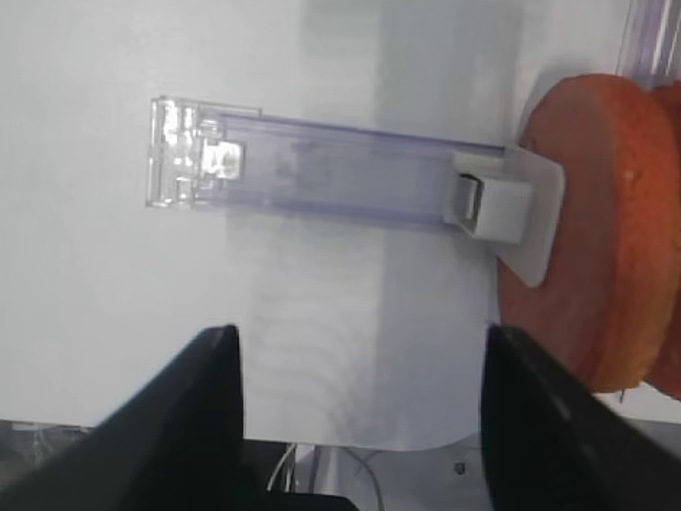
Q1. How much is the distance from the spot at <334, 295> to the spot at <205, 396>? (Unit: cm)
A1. Roughly 17.6 centimetres

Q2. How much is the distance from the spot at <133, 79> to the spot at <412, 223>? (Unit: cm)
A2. Roughly 11.2 centimetres

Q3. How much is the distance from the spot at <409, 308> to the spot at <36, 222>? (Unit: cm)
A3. Roughly 14.1 centimetres

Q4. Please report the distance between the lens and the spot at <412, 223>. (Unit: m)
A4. Roughly 0.264 metres

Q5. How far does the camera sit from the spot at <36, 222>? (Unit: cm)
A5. Roughly 25.6 centimetres

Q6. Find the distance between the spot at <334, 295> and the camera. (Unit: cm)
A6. Roughly 27.2 centimetres

